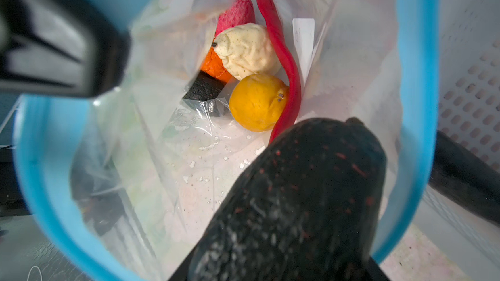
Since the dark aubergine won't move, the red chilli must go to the right in the image to meet it.
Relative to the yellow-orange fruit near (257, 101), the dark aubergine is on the right in the image.
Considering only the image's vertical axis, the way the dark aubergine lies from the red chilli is down.
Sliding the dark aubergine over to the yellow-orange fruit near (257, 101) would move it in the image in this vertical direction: up.
